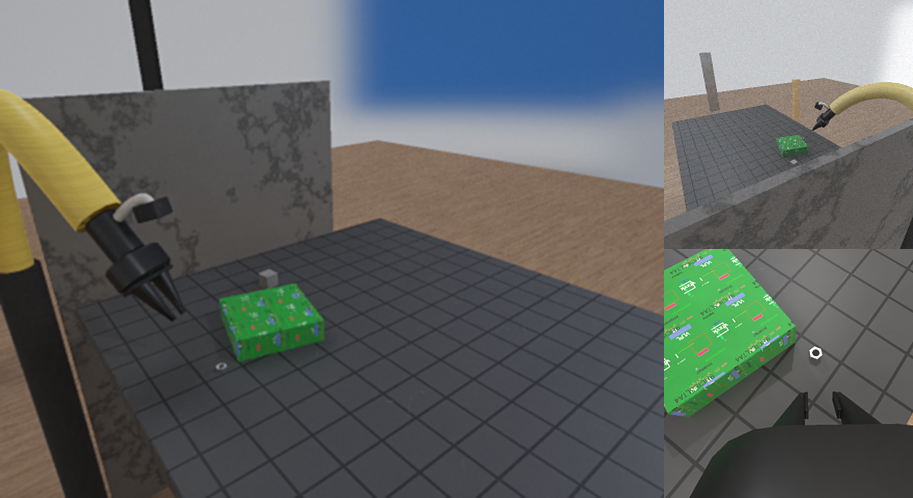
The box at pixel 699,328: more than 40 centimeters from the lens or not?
Nope.
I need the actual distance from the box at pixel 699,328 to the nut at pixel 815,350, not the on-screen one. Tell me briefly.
Estimated: 11.9 centimeters.
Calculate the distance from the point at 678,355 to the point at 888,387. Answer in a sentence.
It comes to 21.3 centimeters.
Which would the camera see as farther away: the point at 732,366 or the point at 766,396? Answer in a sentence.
The point at 766,396 is further.
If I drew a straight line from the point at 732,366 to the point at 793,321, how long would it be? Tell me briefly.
Estimated: 9.7 centimeters.
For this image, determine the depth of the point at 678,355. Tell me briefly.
Around 18.4 centimeters.
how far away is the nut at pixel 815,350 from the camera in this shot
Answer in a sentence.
The nut at pixel 815,350 sits about 22.0 centimeters away.
